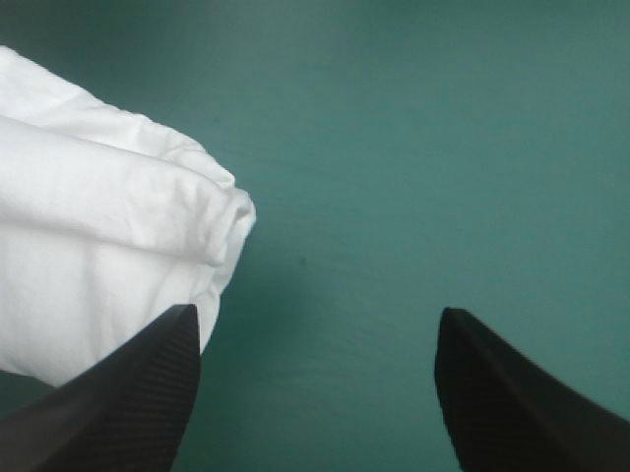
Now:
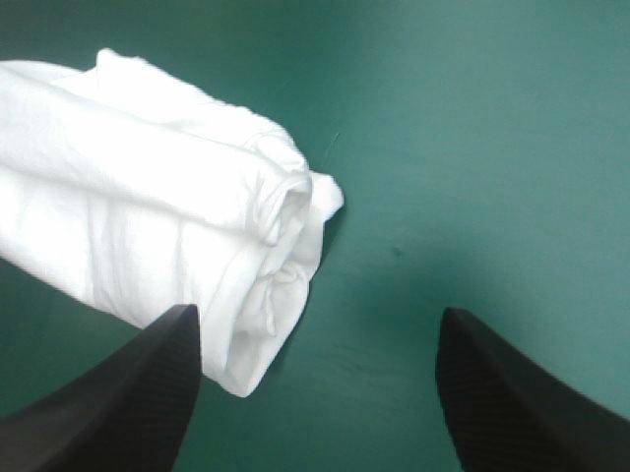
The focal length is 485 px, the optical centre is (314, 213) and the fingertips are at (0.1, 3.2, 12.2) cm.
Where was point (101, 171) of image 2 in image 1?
out of view
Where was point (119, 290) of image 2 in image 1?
[3, 332]
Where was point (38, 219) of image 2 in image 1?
out of view
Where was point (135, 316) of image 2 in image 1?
[19, 361]
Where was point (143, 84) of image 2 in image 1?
[15, 81]
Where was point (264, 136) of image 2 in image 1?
[185, 150]
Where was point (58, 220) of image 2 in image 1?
out of view
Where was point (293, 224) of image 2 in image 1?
[228, 242]
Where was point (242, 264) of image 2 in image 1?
[175, 287]
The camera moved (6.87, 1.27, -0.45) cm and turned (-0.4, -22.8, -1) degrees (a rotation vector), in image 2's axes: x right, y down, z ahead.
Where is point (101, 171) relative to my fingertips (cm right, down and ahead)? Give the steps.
In image 1: out of view, so can't triangulate
Estimated depth ~ 26.1 cm
Right of the camera ~ -11.3 cm
Down from the camera ~ -2.2 cm
Offset = (right, down, depth) - fingertips = (-11.3, -2.2, 26.1) - (0.1, 3.2, 12.2) = (-11.4, -5.4, 13.9) cm
Between the fingers? no
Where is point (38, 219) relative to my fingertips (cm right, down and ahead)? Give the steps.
In image 1: out of view, so can't triangulate
Estimated depth ~ 28.0 cm
Right of the camera ~ -15.7 cm
Down from the camera ~ 0.4 cm
Offset = (right, down, depth) - fingertips = (-15.7, 0.4, 28.0) - (0.1, 3.2, 12.2) = (-15.8, -2.8, 15.8) cm
Between the fingers? no
